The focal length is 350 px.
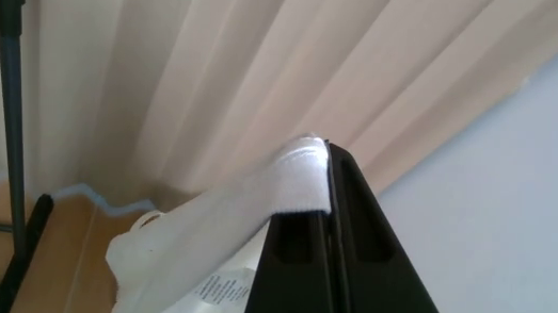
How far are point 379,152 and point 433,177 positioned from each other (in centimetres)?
16.9

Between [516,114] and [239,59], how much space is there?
66.0 cm

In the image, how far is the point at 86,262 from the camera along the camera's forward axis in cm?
101.2

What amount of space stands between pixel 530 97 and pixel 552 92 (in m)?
0.044

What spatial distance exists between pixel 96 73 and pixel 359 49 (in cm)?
60.1

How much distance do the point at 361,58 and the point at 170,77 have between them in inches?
16.46

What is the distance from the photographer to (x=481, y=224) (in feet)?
2.677

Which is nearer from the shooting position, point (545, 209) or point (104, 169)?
point (545, 209)

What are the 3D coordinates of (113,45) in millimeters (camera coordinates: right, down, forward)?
(-353, -238, 771)

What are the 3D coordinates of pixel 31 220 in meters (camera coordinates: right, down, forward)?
(-0.689, 0.181, 0.988)

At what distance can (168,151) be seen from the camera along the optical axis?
1.021 meters

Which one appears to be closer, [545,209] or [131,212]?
[545,209]

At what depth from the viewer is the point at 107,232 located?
1092mm

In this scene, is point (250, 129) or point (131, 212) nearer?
point (250, 129)

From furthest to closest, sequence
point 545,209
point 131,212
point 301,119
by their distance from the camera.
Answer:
point 131,212 → point 301,119 → point 545,209

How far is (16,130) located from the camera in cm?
59.5

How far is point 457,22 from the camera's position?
68.9cm

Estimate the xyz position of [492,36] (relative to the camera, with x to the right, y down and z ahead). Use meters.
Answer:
(0.444, -0.249, 0.711)

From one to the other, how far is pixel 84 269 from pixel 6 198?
304 mm

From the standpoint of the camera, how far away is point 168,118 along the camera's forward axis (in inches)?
35.37

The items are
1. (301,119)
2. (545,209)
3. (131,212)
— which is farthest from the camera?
(131,212)

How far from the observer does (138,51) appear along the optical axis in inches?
29.30

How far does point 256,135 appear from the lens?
3.113 feet
